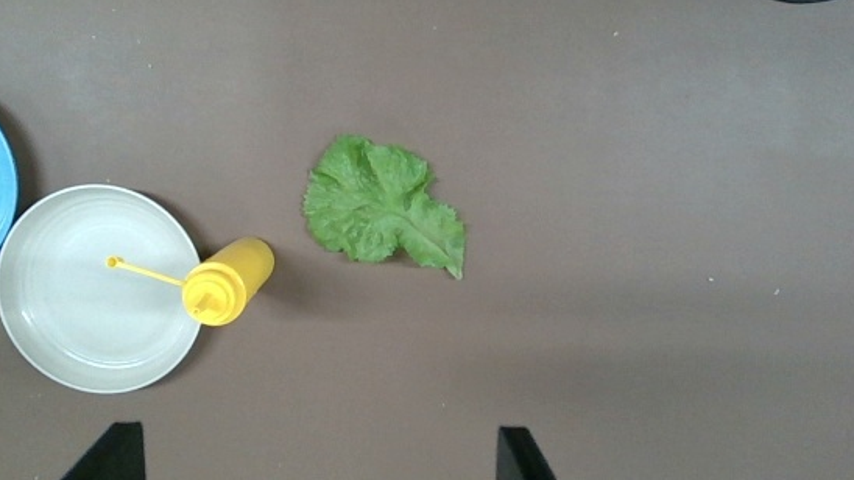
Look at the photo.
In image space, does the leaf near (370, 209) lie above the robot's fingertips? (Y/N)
Y

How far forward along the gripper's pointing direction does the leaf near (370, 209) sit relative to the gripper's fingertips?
around 40 centimeters

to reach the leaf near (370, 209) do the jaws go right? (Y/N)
Y

